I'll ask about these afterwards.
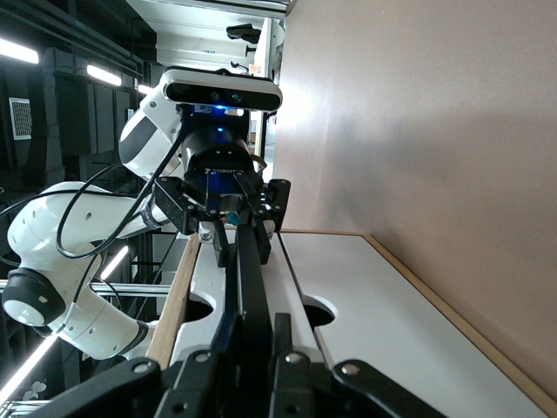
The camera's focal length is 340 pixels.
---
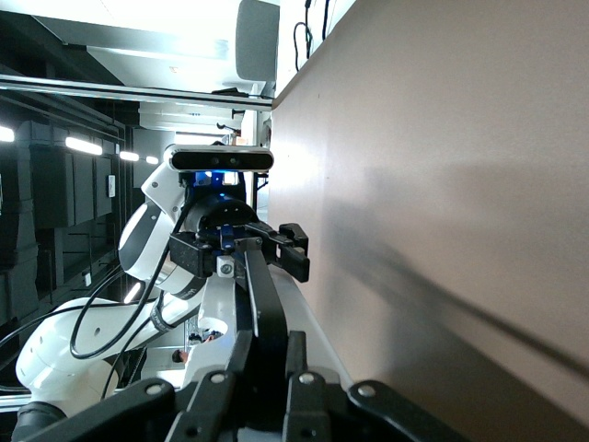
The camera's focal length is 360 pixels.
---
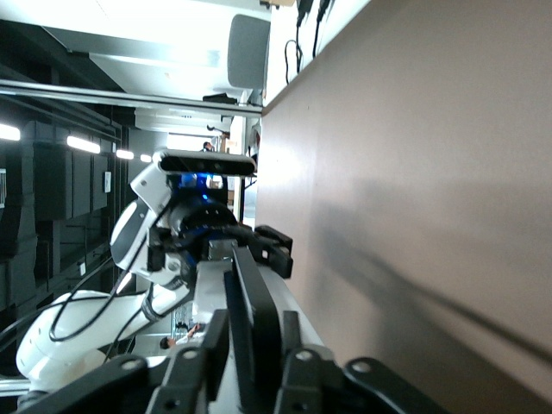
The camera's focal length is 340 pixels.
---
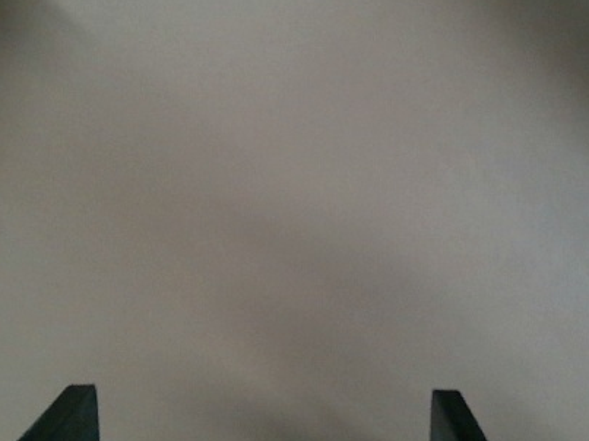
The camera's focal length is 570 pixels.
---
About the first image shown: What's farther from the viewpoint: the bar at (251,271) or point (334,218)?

Point (334,218)

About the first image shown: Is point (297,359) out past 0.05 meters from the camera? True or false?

True

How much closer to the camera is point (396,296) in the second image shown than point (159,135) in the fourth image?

0.132 meters

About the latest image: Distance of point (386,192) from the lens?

0.526 meters

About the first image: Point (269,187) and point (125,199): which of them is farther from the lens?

Point (125,199)

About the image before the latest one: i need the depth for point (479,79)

0.253 meters

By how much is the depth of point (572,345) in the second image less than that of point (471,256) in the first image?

0.048 meters

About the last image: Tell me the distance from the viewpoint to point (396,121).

0.508 meters

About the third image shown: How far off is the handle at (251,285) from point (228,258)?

0.104 meters

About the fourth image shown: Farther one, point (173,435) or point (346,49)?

Point (173,435)

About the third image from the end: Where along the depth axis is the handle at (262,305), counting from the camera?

0.159 meters

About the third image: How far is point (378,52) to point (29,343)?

0.821 meters

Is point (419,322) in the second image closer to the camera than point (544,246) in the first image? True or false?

False

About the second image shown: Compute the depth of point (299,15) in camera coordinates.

0.929 meters

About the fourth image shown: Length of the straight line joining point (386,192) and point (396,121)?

0.066 meters

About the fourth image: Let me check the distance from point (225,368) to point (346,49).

0.329 meters

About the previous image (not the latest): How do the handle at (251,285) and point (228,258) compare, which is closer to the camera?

The handle at (251,285)

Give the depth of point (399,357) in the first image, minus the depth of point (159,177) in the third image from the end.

-0.227 meters

